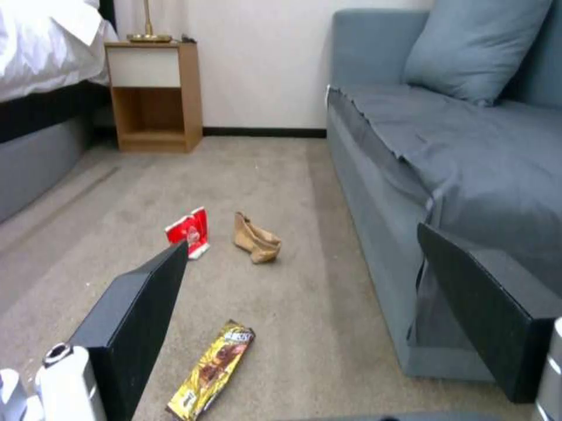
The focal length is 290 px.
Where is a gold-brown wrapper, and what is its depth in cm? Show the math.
Pixel: (208, 379)
Edge pixels: (198, 362), (226, 382)
Apparent size = √((226 - 198)² + (382 - 362)²) = 34 px
True size ≈ 6.7 cm
Depth = focal length · true size / apparent size = 290 · 6.7 / 34 = 57.1 cm
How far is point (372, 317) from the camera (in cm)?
67.0
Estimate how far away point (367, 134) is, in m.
0.729
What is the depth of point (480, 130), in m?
0.680
